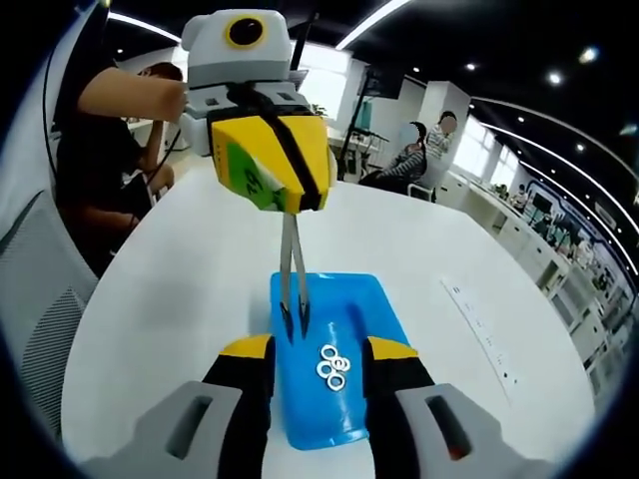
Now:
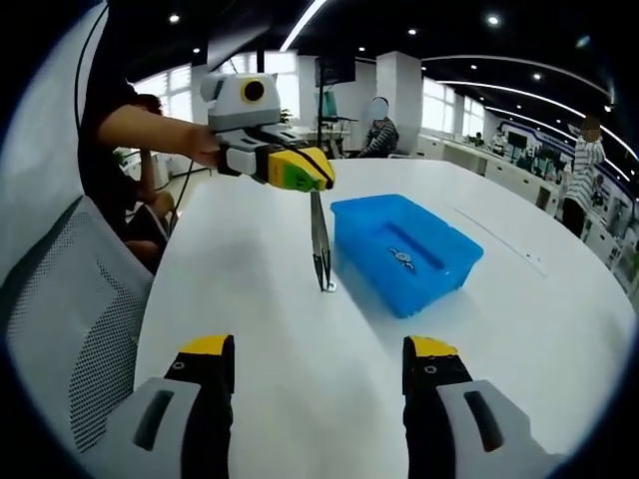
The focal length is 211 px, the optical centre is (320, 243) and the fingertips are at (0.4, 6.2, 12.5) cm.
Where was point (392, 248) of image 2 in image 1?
[332, 348]
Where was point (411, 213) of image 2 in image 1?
[377, 301]
